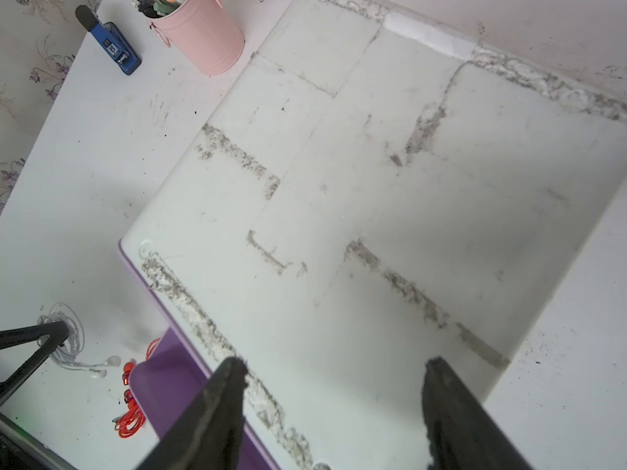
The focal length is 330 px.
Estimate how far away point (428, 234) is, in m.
0.134
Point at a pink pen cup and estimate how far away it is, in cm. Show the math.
Pixel: (197, 27)
Edge pixels: (180, 5), (235, 61)
Apparent size = √((235 - 180)² + (61 - 5)²) = 78 px
Real size ≈ 10.5 cm
Depth = focal length · real size / apparent size = 330 · 10.5 / 78 = 44.4 cm
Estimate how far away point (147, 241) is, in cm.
18.3
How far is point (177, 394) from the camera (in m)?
0.275
